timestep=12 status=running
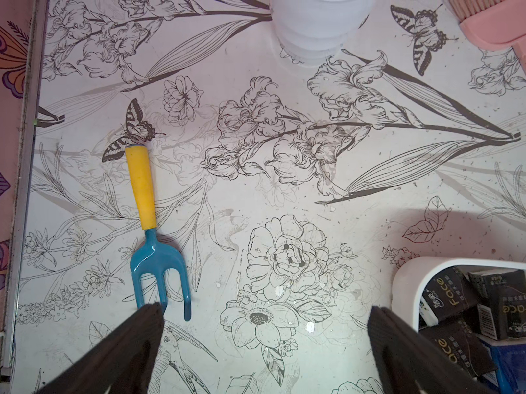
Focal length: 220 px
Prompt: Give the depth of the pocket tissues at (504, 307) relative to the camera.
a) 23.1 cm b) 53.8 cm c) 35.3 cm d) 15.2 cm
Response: a) 23.1 cm

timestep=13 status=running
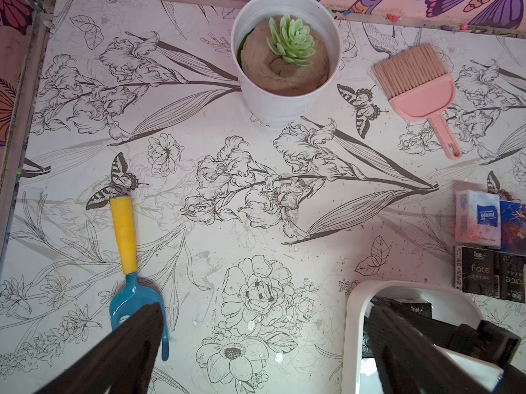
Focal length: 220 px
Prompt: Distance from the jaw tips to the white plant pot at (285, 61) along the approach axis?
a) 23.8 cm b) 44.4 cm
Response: a) 23.8 cm

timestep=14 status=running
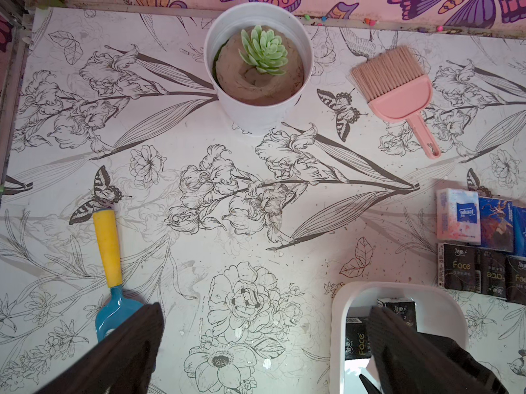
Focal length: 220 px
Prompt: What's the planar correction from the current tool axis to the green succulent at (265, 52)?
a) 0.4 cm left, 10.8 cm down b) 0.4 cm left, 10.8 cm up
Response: b) 0.4 cm left, 10.8 cm up

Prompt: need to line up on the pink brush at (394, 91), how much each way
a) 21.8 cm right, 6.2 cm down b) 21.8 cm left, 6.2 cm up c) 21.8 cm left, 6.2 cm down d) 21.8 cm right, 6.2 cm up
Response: d) 21.8 cm right, 6.2 cm up

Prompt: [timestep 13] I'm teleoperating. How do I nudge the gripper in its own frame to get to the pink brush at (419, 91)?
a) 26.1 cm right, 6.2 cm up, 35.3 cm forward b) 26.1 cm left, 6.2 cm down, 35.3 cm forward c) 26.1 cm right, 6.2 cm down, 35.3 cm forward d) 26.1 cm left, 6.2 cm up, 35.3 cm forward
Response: a) 26.1 cm right, 6.2 cm up, 35.3 cm forward

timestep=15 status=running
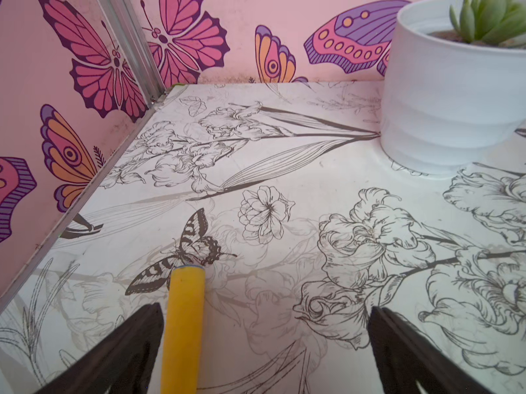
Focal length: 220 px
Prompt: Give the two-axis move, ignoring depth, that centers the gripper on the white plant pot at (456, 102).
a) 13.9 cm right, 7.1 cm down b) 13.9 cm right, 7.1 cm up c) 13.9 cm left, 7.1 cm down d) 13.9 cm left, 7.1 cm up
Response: b) 13.9 cm right, 7.1 cm up

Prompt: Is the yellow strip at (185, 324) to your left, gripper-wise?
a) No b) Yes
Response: b) Yes

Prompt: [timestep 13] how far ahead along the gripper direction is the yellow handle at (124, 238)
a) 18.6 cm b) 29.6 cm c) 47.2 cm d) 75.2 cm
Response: a) 18.6 cm

